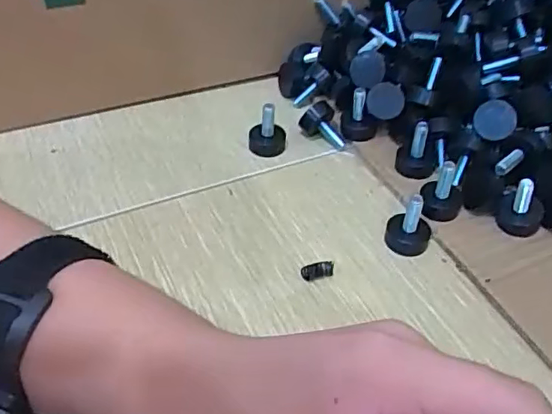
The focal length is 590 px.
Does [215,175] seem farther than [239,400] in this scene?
Yes

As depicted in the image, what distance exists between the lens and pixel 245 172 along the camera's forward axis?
1.242 feet

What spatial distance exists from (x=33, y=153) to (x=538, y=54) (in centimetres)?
33.6

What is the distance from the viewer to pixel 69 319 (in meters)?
0.213

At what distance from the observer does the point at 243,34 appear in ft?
1.429

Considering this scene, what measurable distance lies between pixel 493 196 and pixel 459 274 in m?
0.056

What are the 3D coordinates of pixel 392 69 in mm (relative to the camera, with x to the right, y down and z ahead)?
(79, -93, 397)

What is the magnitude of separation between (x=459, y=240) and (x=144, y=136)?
219 mm

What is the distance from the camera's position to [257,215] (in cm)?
35.1

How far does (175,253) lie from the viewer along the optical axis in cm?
32.5

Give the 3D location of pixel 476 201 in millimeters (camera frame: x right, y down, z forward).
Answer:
(118, -3, 344)

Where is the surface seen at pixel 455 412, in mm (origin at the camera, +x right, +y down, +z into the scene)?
(48, 55, 158)

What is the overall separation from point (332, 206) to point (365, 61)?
11.2 centimetres

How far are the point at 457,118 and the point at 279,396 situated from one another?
0.261m

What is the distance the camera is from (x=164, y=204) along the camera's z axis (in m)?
0.352

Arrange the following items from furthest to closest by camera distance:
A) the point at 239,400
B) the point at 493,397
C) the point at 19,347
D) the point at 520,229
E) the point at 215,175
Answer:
1. the point at 215,175
2. the point at 520,229
3. the point at 19,347
4. the point at 239,400
5. the point at 493,397

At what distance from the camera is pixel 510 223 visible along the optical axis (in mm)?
338

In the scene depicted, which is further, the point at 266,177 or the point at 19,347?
the point at 266,177

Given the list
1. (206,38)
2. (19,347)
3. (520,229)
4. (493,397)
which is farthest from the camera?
(206,38)

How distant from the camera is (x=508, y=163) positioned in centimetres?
34.1

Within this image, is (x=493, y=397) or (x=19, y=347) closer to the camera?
(x=493, y=397)

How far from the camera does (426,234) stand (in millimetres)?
332

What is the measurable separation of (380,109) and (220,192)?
119 millimetres
